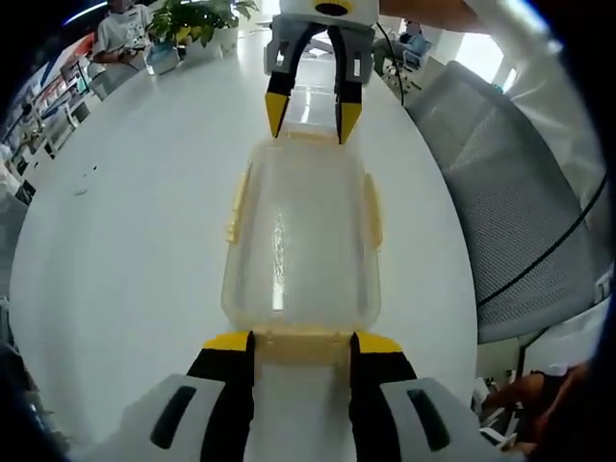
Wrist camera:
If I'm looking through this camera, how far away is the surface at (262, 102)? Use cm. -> 27.1 cm from the camera.
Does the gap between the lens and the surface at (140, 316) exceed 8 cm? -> yes
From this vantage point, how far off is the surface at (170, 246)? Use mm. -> That's 161 mm.
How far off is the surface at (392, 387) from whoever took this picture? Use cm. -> That's 5.4 cm.
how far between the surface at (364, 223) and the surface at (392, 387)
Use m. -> Approximately 0.126 m.
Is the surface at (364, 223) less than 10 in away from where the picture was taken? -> yes
